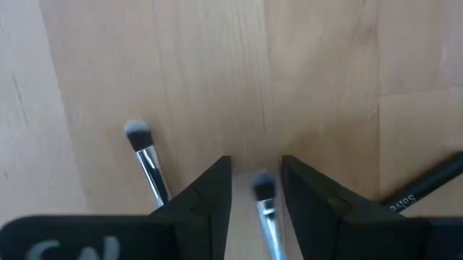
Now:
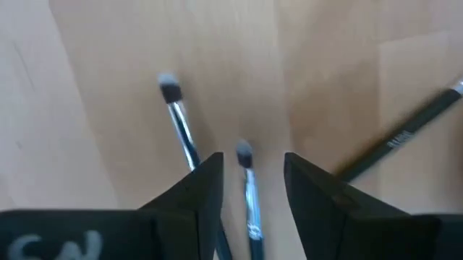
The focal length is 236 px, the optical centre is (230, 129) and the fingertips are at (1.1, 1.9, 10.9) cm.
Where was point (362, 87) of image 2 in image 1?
[361, 139]
